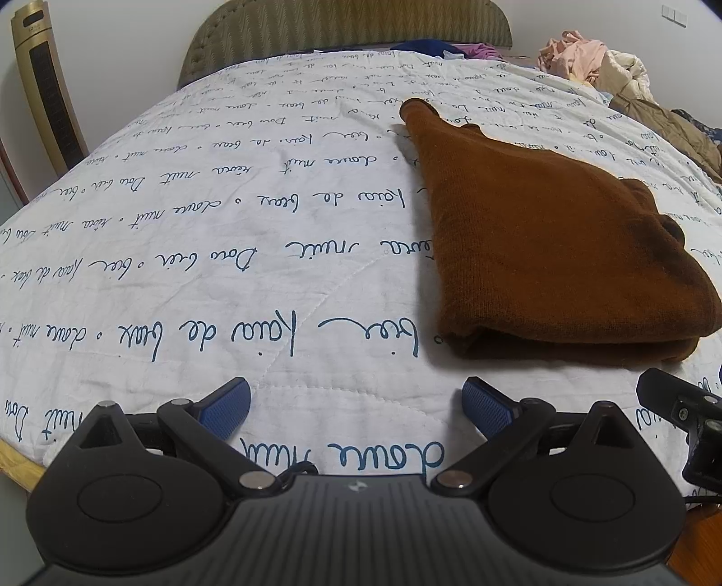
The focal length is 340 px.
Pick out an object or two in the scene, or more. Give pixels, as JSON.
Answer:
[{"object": "gold tower appliance", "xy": [45, 86]}]

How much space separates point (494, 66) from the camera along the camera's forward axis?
64.3 centimetres

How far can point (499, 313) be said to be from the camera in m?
0.145

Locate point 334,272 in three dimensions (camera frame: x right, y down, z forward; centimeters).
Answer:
(-1.4, -1.7, 20.4)

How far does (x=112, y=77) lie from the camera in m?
0.755

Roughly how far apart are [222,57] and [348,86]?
0.869 meters

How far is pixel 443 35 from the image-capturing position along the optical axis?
1414 mm

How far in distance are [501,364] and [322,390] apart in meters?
0.091

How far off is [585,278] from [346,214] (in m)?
0.170

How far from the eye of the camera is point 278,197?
0.266 metres

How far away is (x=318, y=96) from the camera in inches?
17.93

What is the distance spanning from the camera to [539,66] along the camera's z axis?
0.972 meters

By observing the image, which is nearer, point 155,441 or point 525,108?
point 155,441

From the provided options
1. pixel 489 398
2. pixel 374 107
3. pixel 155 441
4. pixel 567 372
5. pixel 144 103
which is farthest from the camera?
pixel 144 103

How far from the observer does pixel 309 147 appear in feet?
1.096

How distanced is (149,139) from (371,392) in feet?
1.474

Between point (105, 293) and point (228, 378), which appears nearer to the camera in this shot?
point (228, 378)

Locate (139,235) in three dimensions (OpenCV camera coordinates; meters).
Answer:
(-0.188, -0.056, 0.244)
